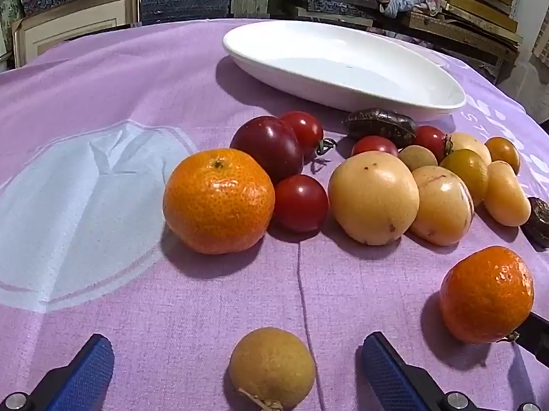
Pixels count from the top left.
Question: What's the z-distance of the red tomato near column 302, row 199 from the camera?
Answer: 13.6 cm.

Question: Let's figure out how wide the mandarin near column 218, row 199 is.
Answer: 4.6 cm.

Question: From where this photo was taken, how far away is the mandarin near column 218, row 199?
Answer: 11.5 cm.

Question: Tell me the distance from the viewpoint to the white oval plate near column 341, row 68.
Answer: 28.3 cm.

